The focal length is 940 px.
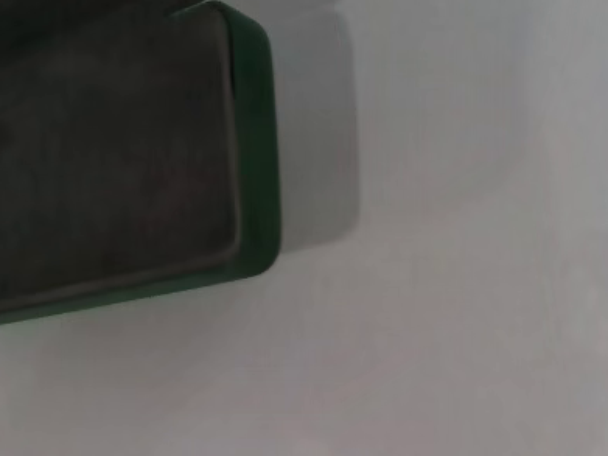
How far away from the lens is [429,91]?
282 millimetres

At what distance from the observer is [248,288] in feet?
0.967

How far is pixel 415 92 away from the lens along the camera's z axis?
28.4 centimetres

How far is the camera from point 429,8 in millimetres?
287

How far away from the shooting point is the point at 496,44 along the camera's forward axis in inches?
10.81

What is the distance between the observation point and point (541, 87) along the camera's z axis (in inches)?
10.48

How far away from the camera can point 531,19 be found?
0.892 ft

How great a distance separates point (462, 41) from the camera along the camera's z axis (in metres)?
0.280

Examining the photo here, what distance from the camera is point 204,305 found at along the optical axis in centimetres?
30.0
